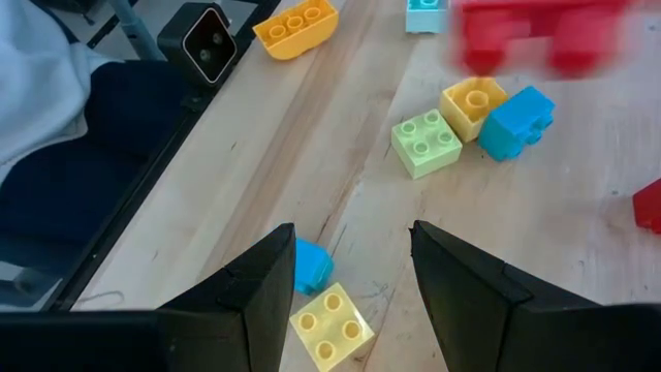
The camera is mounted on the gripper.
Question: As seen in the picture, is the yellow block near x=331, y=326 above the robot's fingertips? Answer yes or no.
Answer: No.

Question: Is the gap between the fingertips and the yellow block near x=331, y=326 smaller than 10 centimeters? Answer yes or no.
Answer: Yes.

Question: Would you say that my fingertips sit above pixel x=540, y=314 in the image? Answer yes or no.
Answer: Yes.

